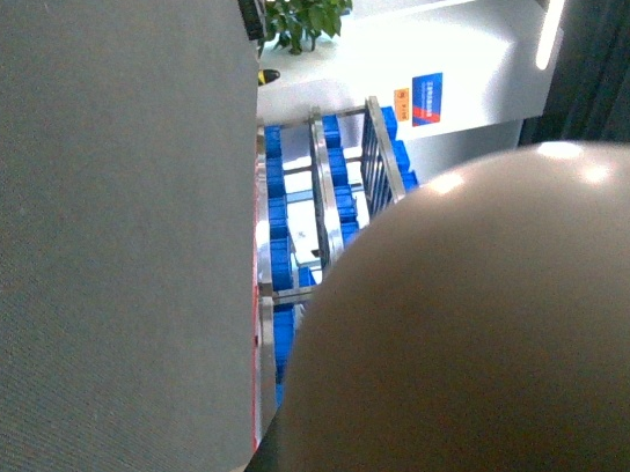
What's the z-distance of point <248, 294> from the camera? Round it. around 28 inches
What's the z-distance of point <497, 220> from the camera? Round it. around 3 inches
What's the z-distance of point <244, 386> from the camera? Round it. around 24 inches
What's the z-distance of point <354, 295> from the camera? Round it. around 3 inches
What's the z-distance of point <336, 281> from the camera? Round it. around 3 inches
